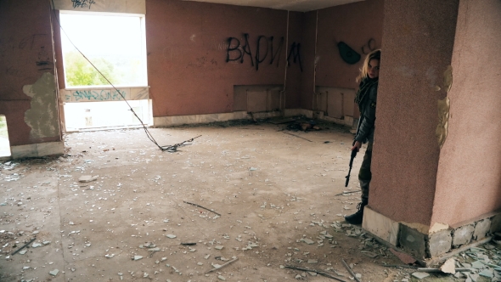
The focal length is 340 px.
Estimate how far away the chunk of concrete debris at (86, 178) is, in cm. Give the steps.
Edges: (78, 179), (97, 178)
Physical size ≈ 26.1 cm
Size in pixels = √((97 - 78)² + (179 - 178)²) = 19 px
Depth = focal length × physical size / size in pixels = 340 × 26.1 / 19 = 467.1 cm
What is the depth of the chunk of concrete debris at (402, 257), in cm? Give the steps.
Edges: (388, 249), (414, 262)
Physical size ≈ 24.4 cm
Size in pixels = √((414 - 388)² + (262 - 249)²) = 29 px
Depth = focal length × physical size / size in pixels = 340 × 24.4 / 29 = 286.1 cm
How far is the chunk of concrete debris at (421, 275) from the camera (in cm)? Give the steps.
Edges: (411, 273), (429, 275)
Physical size ≈ 13.9 cm
Size in pixels = √((429 - 411)² + (275 - 273)²) = 18 px
Depth = focal length × physical size / size in pixels = 340 × 13.9 / 18 = 262.6 cm
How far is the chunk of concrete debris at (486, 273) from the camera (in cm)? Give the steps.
Edges: (479, 272), (493, 275)
Physical size ≈ 11.4 cm
Size in pixels = √((493 - 479)² + (275 - 272)²) = 14 px
Depth = focal length × physical size / size in pixels = 340 × 11.4 / 14 = 276.9 cm
